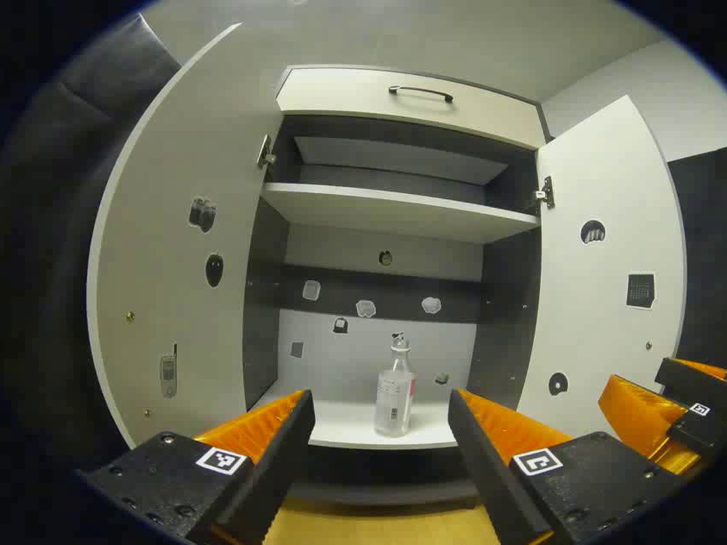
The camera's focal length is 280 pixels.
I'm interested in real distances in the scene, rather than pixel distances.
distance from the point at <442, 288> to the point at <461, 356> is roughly 19.7 centimetres
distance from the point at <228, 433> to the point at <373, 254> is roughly 56.3 centimetres
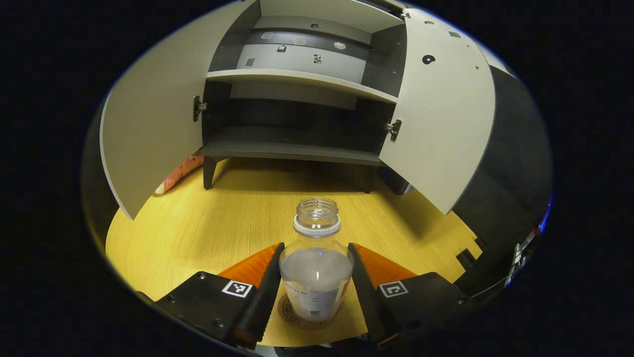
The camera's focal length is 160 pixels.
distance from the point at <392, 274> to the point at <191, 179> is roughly 51.0 centimetres
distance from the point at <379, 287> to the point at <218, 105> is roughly 49.6 centimetres
